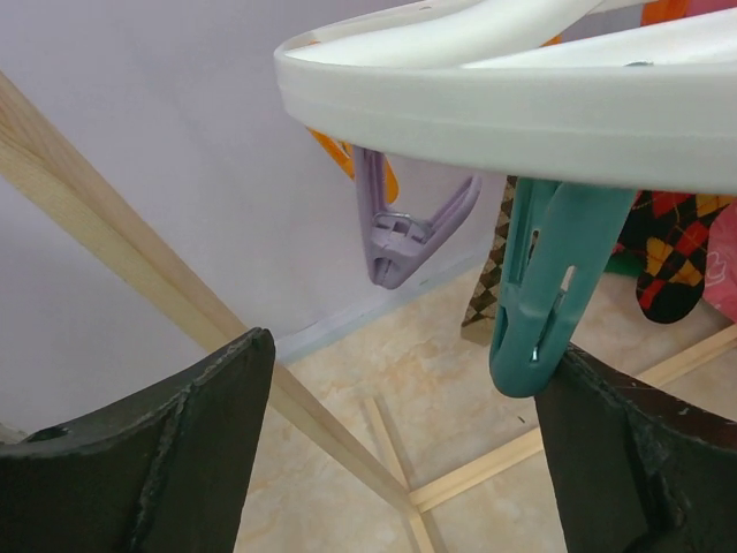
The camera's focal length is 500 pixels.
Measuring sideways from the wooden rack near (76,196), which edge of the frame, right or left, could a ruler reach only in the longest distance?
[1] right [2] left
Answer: [1] right
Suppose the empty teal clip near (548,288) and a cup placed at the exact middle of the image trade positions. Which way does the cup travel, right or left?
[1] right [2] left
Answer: [1] right
